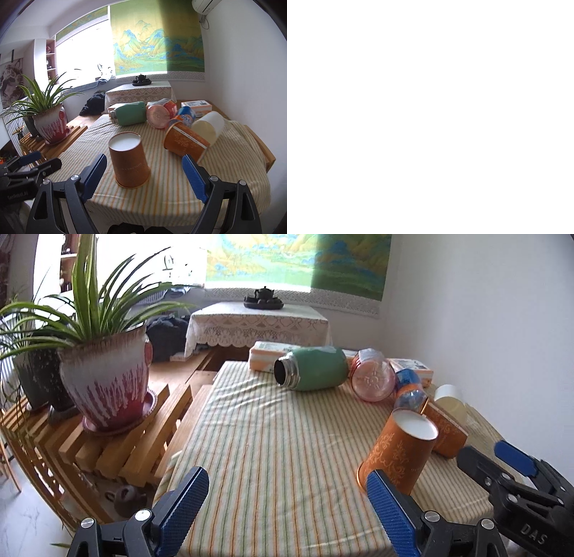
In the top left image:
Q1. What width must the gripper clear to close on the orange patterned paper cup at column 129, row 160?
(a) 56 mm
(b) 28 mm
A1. a

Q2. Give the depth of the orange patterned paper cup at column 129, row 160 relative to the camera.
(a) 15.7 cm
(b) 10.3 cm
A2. a

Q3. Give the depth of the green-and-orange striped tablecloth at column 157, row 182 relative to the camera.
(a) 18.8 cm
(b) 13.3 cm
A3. a

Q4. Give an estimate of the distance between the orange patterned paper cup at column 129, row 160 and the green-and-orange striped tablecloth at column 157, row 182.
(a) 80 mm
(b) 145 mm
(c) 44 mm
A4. a

